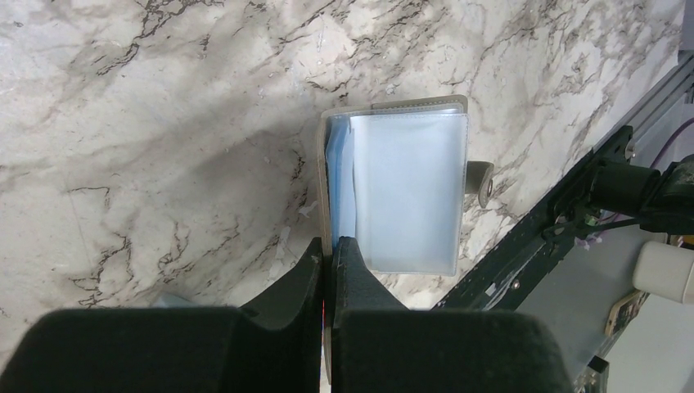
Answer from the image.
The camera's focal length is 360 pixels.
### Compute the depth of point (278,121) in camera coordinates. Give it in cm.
20.4 centimeters

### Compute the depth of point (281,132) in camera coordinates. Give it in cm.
20.7 centimeters

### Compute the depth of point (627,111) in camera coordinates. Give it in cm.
48.2 centimeters

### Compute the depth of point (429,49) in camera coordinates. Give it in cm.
25.2 centimeters

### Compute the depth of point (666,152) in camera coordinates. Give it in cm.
61.8 centimeters

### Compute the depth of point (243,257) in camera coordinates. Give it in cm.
21.6 centimeters

